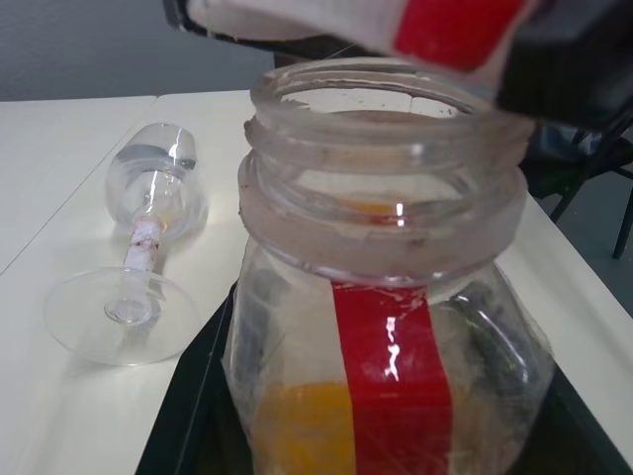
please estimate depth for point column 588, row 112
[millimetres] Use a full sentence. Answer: From the viewpoint of this photo, point column 588, row 112 is 68 millimetres away.
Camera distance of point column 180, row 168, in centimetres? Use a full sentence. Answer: Point column 180, row 168 has a depth from the camera of 28.5 centimetres.
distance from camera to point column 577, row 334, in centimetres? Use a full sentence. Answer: From the lens, point column 577, row 334 is about 23.7 centimetres away.
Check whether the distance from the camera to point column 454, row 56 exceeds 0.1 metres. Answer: No
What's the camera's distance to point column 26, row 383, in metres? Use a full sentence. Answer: From the lens, point column 26, row 383 is about 0.214 metres away.
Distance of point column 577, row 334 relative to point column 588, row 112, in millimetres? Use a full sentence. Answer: The straight-line distance between point column 588, row 112 and point column 577, row 334 is 220 millimetres.
